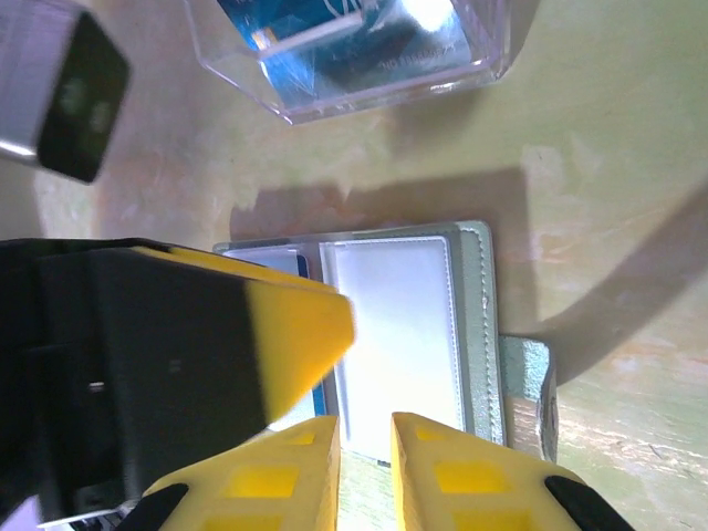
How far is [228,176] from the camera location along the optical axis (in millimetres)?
237

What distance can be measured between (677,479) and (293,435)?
0.119m

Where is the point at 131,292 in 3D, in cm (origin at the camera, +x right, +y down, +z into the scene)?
(-5.0, 0.6, 9.4)

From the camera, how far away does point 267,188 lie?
0.716 feet

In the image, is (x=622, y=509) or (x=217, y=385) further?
(x=622, y=509)

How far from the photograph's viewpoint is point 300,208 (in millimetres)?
205

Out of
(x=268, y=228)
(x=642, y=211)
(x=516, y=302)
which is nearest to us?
(x=642, y=211)

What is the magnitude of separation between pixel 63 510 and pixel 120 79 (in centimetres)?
11.9

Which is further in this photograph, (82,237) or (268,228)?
(82,237)

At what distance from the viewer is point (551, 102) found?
132 millimetres

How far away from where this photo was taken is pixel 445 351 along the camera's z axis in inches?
6.23

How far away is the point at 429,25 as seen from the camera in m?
0.131

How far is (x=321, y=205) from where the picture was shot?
19.7 centimetres

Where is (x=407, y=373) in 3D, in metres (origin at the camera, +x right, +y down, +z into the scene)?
(0.020, 0.042, 0.170)

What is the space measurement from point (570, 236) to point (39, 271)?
144 mm

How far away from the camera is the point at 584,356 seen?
0.447 feet
